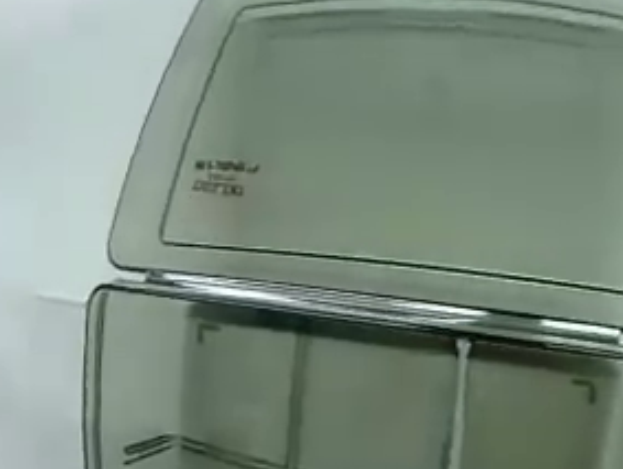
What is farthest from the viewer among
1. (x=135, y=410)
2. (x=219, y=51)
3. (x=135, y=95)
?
(x=135, y=95)

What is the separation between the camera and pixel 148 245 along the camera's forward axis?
145 millimetres

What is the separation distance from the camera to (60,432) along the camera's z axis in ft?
0.63

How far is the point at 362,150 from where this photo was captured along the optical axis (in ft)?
0.48

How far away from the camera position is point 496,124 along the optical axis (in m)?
0.14

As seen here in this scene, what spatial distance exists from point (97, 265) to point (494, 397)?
6.80 inches

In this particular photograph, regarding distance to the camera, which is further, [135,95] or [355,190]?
[135,95]

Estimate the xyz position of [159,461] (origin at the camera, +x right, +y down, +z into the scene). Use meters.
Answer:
(-0.062, 0.081, 0.154)

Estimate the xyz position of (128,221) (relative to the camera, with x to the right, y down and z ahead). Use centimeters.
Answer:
(-6.0, -0.6, 14.4)

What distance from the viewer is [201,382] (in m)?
0.17

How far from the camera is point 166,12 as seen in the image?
0.709ft

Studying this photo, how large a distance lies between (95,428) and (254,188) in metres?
0.09

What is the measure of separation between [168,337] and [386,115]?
10.7cm

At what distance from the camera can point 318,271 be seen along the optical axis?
13.0 centimetres

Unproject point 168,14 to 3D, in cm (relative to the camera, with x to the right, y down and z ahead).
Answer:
(-7.9, -11.5, 21.5)

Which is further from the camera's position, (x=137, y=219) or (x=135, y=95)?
(x=135, y=95)

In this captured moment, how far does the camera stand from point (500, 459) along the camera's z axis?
0.401 ft

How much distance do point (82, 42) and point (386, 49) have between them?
0.639ft

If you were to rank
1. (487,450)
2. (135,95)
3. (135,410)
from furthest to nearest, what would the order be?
(135,95), (135,410), (487,450)

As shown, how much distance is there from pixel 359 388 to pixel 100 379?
0.278 feet

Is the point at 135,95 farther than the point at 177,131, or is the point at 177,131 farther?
the point at 135,95

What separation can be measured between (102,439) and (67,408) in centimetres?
8.3

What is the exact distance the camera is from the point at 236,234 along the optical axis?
0.14 m
